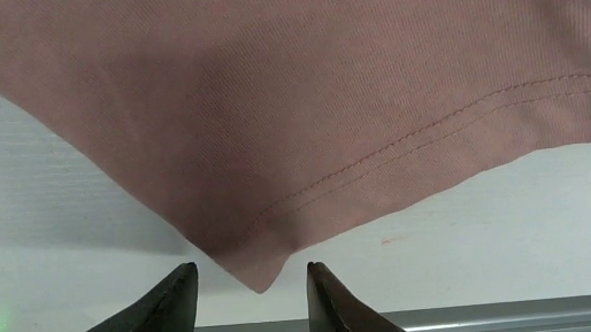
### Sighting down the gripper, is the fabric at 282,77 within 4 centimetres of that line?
No.

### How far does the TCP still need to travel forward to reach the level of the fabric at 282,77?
Roughly 13 millimetres.

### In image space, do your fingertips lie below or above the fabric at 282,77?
Below.

